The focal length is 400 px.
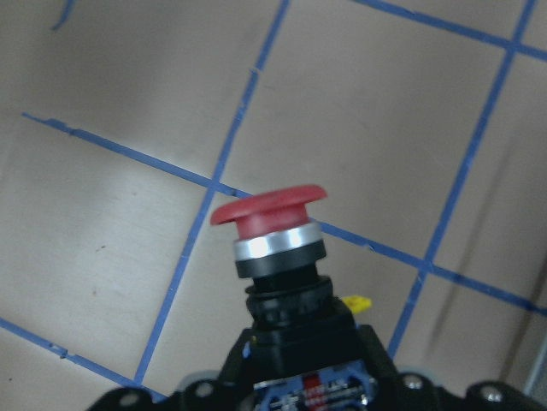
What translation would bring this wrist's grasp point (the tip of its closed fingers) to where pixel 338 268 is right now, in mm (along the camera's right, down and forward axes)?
(54, 7, 251)

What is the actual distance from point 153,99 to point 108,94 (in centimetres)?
5.4

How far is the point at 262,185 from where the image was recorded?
16.65 inches

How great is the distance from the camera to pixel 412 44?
405mm

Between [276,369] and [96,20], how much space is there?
18.40 inches

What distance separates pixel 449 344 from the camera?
15.54 inches

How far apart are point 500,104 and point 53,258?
0.507m

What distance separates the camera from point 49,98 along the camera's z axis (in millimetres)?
459

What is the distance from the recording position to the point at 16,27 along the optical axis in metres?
0.467

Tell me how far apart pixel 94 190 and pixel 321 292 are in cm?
38.3

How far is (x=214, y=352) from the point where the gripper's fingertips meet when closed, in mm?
295

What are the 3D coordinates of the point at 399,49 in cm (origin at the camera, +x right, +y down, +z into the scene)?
(12.7, -16.0, 40.7)

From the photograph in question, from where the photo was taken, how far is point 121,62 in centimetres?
44.8

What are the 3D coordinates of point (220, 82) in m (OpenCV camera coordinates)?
(-0.059, -0.133, 0.432)

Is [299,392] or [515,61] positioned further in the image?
[515,61]

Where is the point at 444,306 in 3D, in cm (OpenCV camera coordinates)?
(16.9, 10.0, 39.6)

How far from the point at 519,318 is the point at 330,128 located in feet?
0.865

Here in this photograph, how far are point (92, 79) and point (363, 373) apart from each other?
0.446 m

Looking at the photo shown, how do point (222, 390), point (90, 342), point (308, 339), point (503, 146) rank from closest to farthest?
point (222, 390)
point (308, 339)
point (503, 146)
point (90, 342)

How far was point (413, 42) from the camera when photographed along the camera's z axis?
1.330 ft

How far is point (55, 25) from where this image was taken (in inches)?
18.12

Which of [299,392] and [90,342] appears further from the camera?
[90,342]

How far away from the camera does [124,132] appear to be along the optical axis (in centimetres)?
44.5

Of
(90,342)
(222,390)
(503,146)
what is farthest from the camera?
(90,342)

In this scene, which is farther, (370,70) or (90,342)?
(90,342)

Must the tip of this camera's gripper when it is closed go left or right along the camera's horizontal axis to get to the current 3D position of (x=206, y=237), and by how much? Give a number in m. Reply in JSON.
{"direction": "left", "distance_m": 0.086}

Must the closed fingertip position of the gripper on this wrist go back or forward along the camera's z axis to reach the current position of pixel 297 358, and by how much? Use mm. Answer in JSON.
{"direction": "back", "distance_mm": 32}
